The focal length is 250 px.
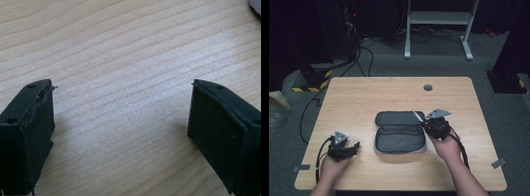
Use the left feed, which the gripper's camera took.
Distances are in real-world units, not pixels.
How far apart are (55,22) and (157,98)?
0.231 ft

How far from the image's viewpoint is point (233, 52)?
13.7 centimetres

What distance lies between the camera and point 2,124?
0.200 feet

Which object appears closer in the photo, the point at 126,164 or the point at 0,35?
the point at 126,164

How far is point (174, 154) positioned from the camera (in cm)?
10.8

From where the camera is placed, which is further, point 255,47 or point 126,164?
point 255,47

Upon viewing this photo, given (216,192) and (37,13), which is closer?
(216,192)

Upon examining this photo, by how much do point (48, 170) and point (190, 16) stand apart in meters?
0.112

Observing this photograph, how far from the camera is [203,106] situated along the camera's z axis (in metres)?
0.088

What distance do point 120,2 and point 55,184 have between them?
0.106 m

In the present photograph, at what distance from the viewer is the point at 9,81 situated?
11.4cm

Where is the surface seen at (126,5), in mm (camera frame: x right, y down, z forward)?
(-3, -55, 145)

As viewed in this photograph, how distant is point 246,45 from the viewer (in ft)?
0.459

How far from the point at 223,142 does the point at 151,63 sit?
6.0cm

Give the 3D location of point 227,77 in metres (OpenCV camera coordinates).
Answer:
(0.047, -0.010, 0.129)

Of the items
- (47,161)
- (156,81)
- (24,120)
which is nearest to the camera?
(24,120)

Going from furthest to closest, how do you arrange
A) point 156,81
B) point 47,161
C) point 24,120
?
point 156,81 → point 47,161 → point 24,120

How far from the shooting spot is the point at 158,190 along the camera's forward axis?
0.101 m

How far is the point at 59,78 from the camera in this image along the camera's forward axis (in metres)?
0.118

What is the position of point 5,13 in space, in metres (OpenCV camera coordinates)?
(-0.072, -0.049, 0.133)

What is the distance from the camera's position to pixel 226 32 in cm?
14.3
